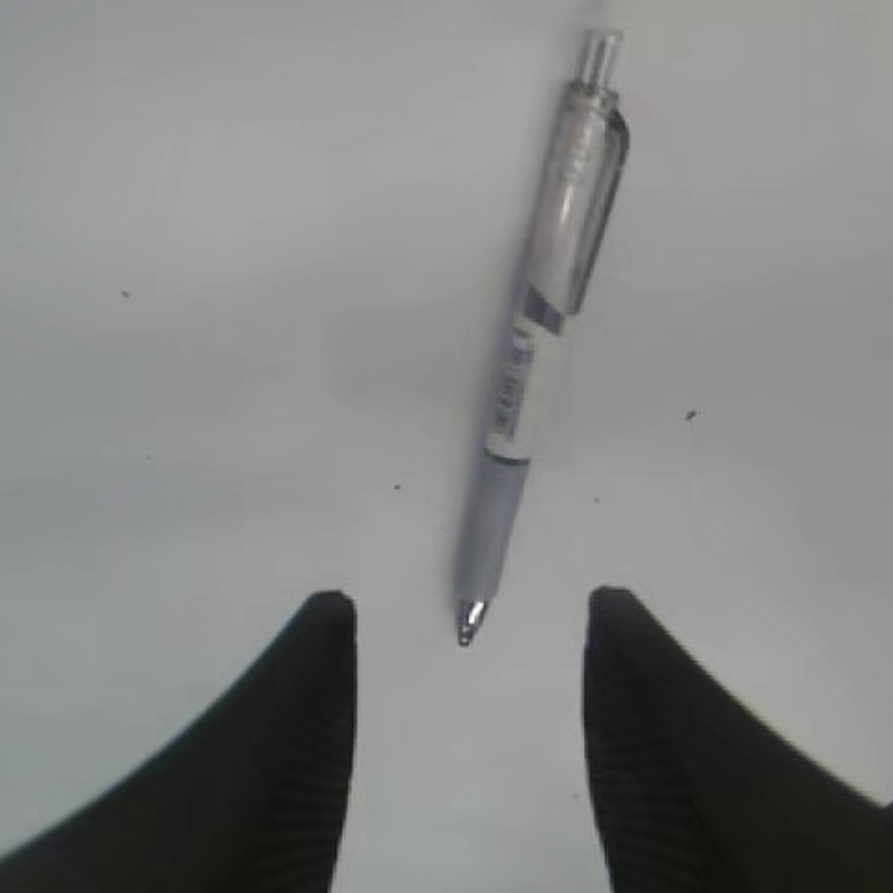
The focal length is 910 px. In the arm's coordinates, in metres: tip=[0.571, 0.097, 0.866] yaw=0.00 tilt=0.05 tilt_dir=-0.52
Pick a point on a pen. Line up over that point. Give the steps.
Pen: at (538, 363)
Going straight down, the gripper lands at: (449, 386)
Offset right in the picture ≈ 0.020 m
Offset up in the picture ≈ 0.008 m
Picture right, in the arm's axes = (cos(yaw), sin(yaw)) = (cos(0.00), sin(0.00)) = (1.000, 0.000)
Picture up, in the arm's axes = (-sin(yaw), cos(yaw)) = (0.000, 1.000)
Move = offset right × picture right + offset up × picture up = 0.020 × (1.000, 0.000) + 0.008 × (0.000, 1.000) = (0.020, 0.008) m
Target = tip + move = (0.571, 0.097) + (0.020, 0.008) = (0.591, 0.105) m
Distance to move = √(0.020² + 0.008²) = 0.022 m
Lined up before moving (within 0.02 m)? 0.022 ≥ 0.02, so no
